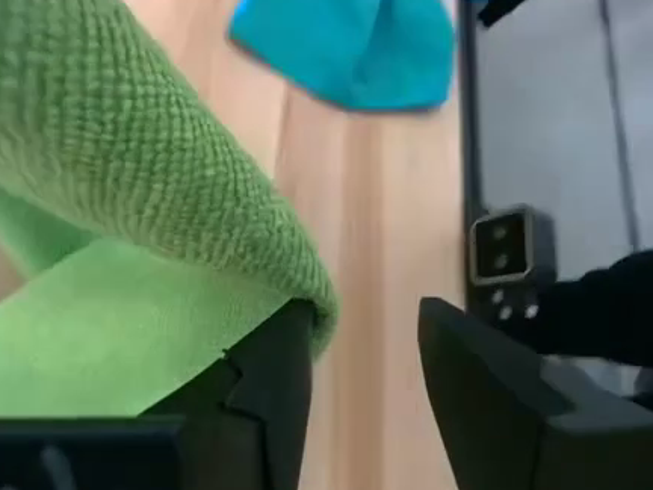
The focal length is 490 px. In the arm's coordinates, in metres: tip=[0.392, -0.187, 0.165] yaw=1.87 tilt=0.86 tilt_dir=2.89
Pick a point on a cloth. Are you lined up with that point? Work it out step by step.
Cloth: at (32, 91)
Spot straight below the gripper: (182, 366)
Offset right in the picture ≈ -0.072 m
Offset up in the picture ≈ 0.028 m
Picture right, in the arm's axes = (cos(yaw), sin(yaw)) = (cos(1.87), sin(1.87)) = (-0.295, 0.956)
Picture up, in the arm's axes = (-sin(yaw), cos(yaw)) = (-0.956, -0.295)
Move = offset right * picture right + offset up * picture up = -0.072 * (-0.295, 0.956) + 0.028 * (-0.956, -0.295) = (-0.006, -0.077) m
Target = tip + move = (0.392, -0.187) + (-0.006, -0.077) = (0.386, -0.264) m
Length of the move = sqrt((-0.006)^2 + (-0.077)^2) = 0.077 m
Lined up (within 0.02 m)? 0.077 >= 0.02, so no
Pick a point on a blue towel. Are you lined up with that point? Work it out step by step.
Blue towel: at (340, 20)
Spot straight below the gripper: (182, 366)
Offset right in the picture ≈ 0.074 m
Offset up in the picture ≈ 0.218 m
Picture right, in the arm's axes = (cos(yaw), sin(yaw)) = (cos(1.87), sin(1.87)) = (-0.295, 0.956)
Picture up, in the arm's axes = (-sin(yaw), cos(yaw)) = (-0.956, -0.295)
Move = offset right * picture right + offset up * picture up = 0.074 * (-0.295, 0.956) + 0.218 * (-0.956, -0.295) = (-0.230, 0.006) m
Target = tip + move = (0.392, -0.187) + (-0.230, 0.006) = (0.162, -0.181) m
Length of the move = sqrt((-0.230)^2 + 0.006^2) = 0.230 m
Lined up (within 0.02 m)? 0.230 >= 0.02, so no
